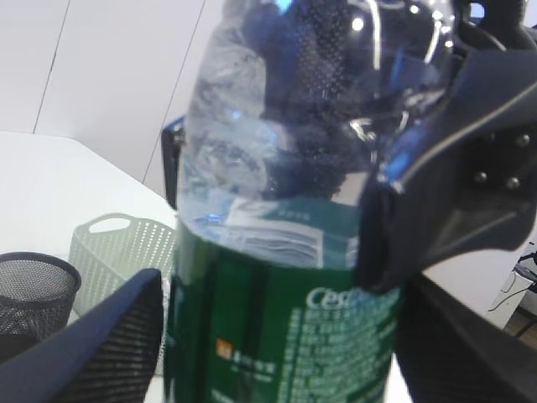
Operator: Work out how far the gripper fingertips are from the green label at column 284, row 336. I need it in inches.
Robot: 1.4 in
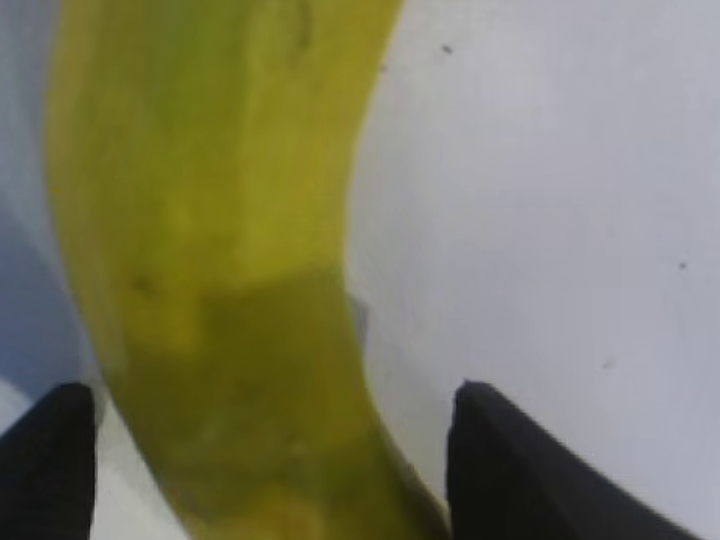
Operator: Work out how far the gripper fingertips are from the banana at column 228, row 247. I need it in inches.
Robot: 2.0 in
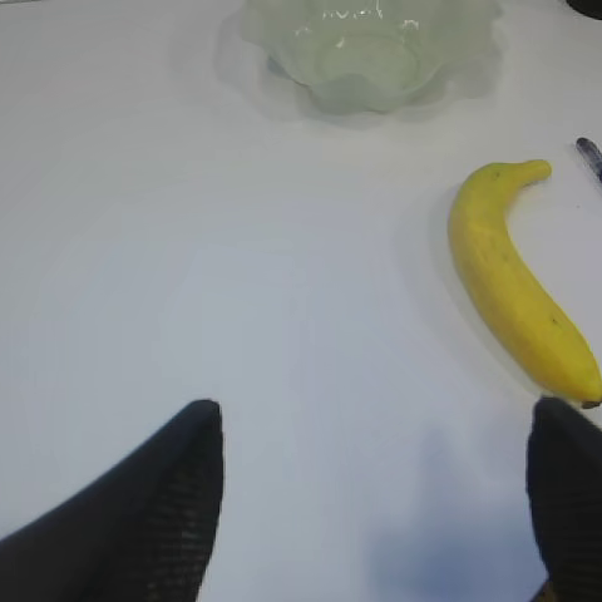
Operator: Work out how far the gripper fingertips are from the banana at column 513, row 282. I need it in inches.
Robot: 10.6 in
